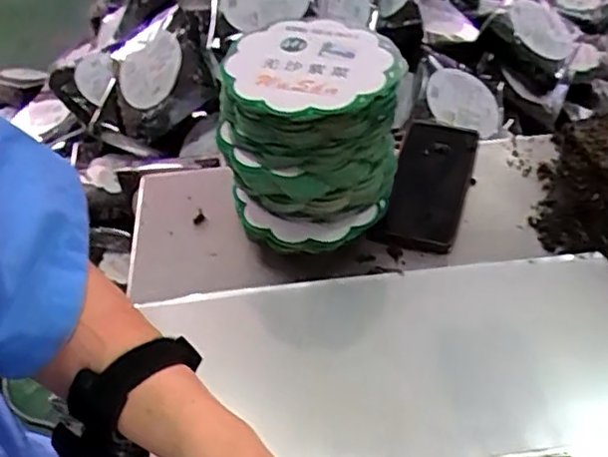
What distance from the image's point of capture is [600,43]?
132.1cm

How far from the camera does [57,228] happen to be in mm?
384

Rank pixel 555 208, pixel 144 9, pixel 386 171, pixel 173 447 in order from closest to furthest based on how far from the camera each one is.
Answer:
pixel 173 447
pixel 386 171
pixel 555 208
pixel 144 9

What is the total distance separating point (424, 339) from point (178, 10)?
2.849 feet

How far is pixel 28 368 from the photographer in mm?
365

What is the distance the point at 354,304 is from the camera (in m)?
0.593

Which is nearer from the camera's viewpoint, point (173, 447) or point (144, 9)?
point (173, 447)

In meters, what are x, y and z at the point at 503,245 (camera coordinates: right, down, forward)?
(0.189, 0.016, 0.593)

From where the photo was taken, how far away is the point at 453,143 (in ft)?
2.096

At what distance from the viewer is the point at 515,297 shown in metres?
0.554

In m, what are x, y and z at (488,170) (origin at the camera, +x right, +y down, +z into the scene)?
(0.186, -0.059, 0.632)

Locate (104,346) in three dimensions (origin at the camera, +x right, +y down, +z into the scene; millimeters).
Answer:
(-116, 69, 365)

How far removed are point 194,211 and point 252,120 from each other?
177 mm

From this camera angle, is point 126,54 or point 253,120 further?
point 126,54

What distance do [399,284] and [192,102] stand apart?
0.695 m

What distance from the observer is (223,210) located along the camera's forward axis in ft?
2.022

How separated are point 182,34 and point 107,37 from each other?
52.1 centimetres

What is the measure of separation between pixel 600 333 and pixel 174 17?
95.7cm

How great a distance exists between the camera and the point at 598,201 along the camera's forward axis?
0.575 m

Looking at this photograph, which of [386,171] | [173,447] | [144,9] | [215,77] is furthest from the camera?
[144,9]

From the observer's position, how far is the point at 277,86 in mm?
483

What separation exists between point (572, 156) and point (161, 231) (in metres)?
0.397

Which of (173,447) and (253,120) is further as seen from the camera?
(253,120)
